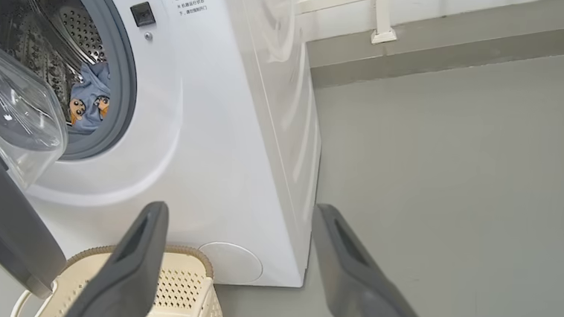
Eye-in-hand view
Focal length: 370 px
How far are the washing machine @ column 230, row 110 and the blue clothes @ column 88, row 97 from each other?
~0.257 m
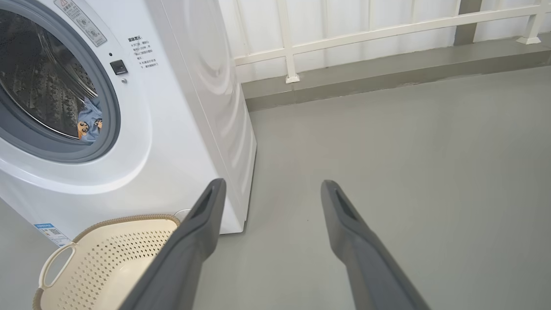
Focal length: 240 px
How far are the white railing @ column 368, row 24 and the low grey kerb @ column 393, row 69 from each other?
~0.228 m
